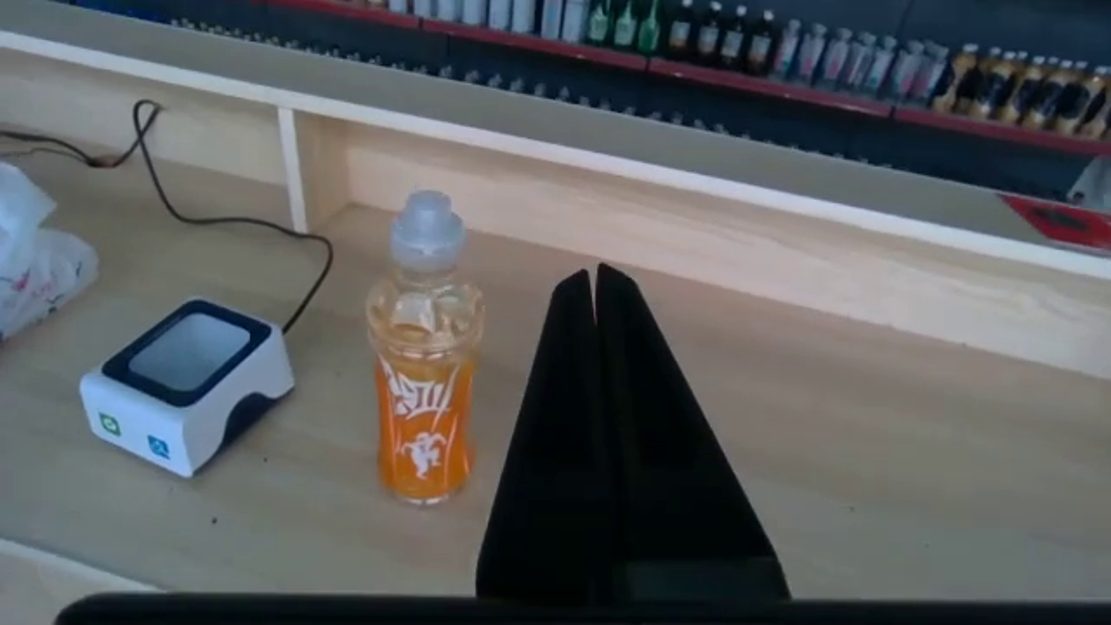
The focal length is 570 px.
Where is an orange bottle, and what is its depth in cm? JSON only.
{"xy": [422, 375], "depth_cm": 31.9}
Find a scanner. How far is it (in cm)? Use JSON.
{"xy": [184, 382], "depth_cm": 38.8}
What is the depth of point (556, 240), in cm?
66.2
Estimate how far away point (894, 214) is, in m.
0.488
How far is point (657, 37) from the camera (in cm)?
178.1
